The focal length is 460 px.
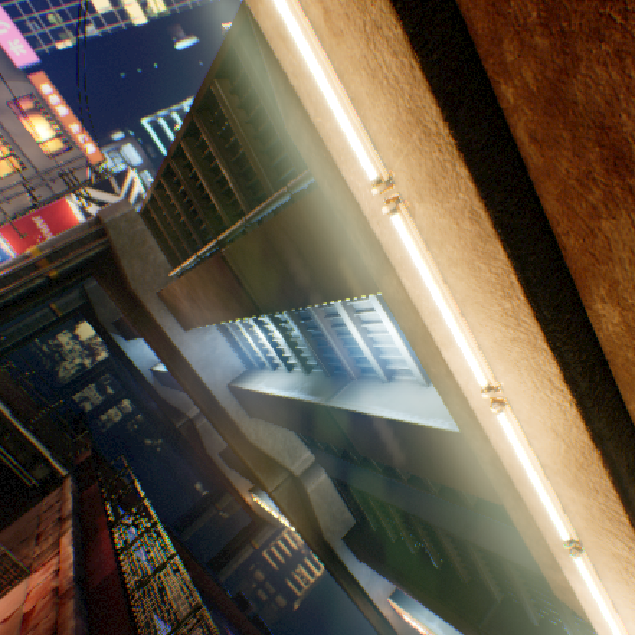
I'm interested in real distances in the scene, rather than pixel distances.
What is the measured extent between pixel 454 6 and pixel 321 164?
2662 mm

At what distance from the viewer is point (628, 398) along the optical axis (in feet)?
14.2

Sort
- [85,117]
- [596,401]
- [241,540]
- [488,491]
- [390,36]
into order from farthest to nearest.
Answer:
1. [85,117]
2. [241,540]
3. [488,491]
4. [596,401]
5. [390,36]

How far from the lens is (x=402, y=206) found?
4365 millimetres

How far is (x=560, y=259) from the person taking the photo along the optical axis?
160 inches

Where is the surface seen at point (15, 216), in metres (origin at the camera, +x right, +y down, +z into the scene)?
(-13.06, -4.30, 22.21)

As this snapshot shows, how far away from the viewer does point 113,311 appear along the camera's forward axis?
45.8m

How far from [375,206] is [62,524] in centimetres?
1733

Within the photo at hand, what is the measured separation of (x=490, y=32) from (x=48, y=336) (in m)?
87.0

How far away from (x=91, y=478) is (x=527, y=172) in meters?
22.2

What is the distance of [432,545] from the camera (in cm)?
1986

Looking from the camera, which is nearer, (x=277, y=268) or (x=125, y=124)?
(x=277, y=268)

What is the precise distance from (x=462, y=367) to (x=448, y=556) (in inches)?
701

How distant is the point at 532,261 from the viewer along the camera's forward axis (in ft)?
12.7

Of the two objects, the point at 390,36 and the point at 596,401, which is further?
the point at 596,401

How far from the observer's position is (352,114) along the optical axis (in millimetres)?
4192

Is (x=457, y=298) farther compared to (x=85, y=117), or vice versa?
(x=85, y=117)

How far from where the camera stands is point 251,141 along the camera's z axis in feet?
38.4

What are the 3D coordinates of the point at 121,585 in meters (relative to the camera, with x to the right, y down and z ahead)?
(-4.44, 6.21, 10.80)

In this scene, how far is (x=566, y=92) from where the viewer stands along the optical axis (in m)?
3.31

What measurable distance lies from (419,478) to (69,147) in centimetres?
3084

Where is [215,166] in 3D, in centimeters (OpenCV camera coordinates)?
(-288, -437, 1427)

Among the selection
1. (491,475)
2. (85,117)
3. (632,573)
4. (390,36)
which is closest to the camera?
(390,36)
